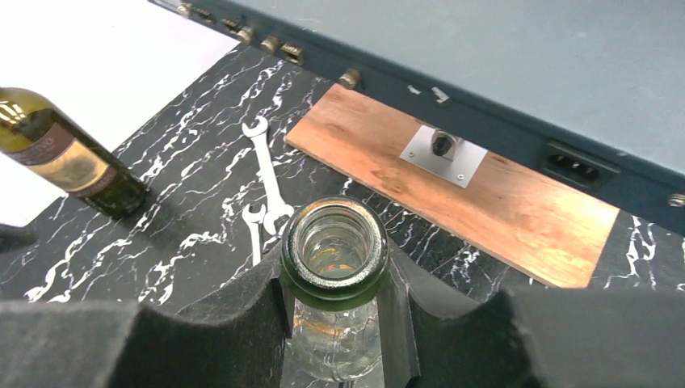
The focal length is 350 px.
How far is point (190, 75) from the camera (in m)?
0.665
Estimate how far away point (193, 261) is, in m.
0.473
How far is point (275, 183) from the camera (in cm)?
51.4
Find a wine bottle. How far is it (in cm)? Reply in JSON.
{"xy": [44, 141], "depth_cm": 38.1}
